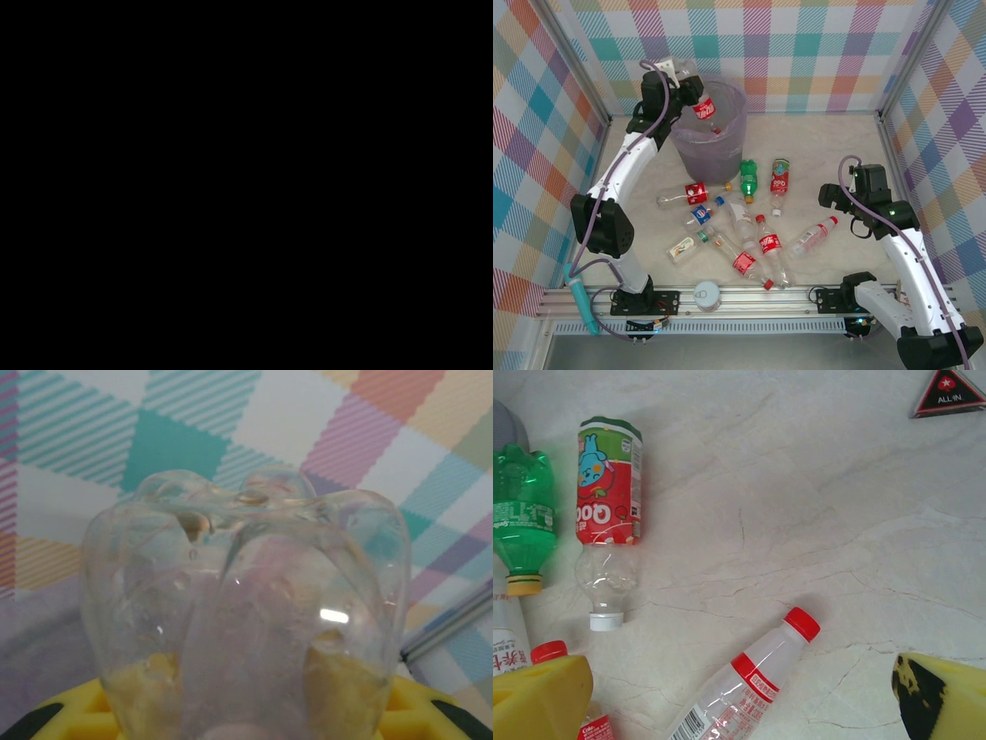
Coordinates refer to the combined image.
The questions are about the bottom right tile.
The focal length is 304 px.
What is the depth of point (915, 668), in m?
0.081
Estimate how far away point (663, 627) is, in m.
0.307
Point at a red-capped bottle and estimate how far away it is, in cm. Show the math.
Location: (739, 697)
Endpoints: (724, 666), (770, 703)
Size in the image = √((770 − 724)² + (703 − 666)²) = 59 px
Real size ≈ 4.7 cm
Distance = focal length × real size ÷ size in the image = 304 × 4.7 ÷ 59 = 24.2 cm
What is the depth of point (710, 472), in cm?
33.3
